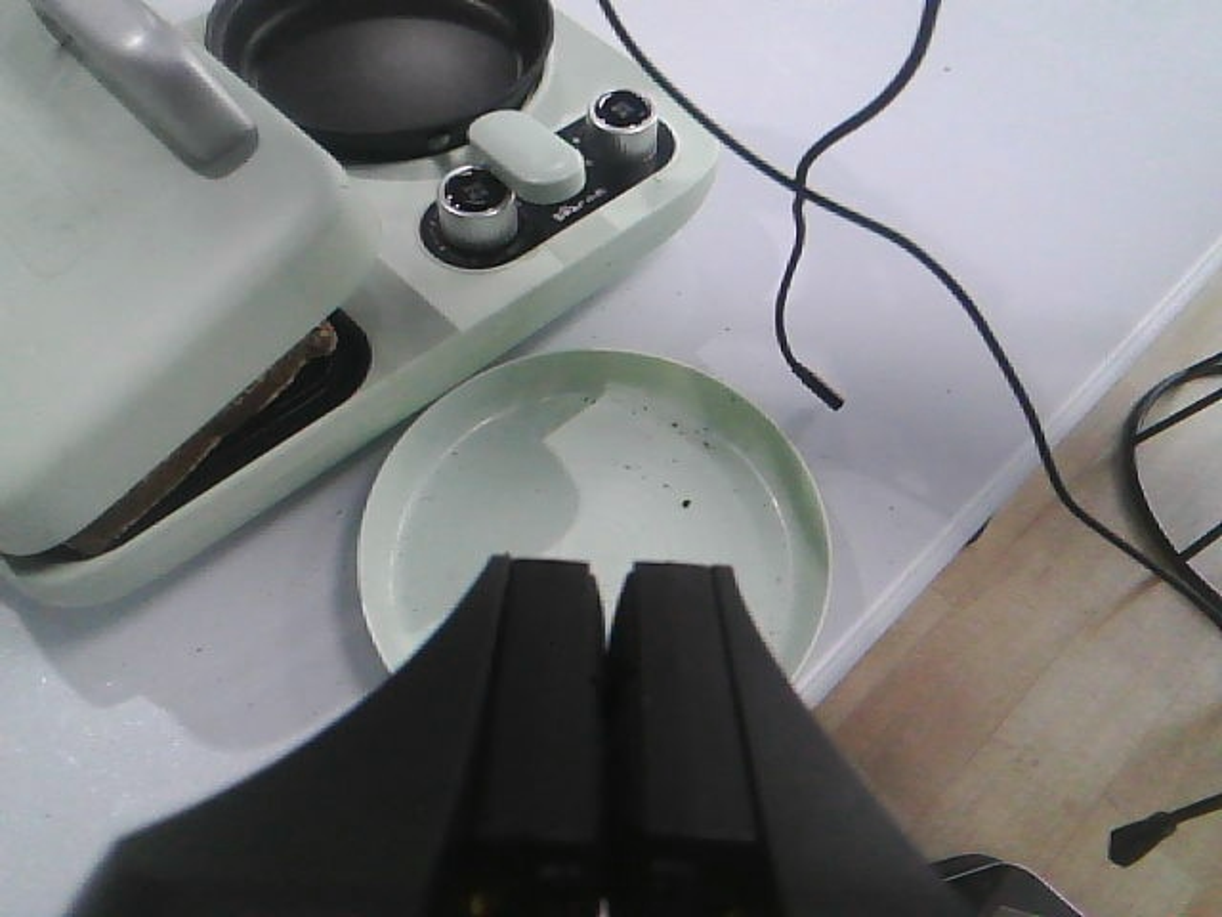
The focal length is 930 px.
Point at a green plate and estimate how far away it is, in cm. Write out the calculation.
Location: (608, 459)
Opposite edges: (368, 507), (824, 516)
Apparent span = sqrt((824 - 368)^2 + (516 - 507)^2) = 456 px
True span ≈ 18.2 cm
Depth = focal length * true span / apparent span = 930 * 18.2 / 456 = 37.1 cm
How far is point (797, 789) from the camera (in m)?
0.075
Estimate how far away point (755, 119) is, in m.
0.544
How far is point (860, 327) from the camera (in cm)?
46.0
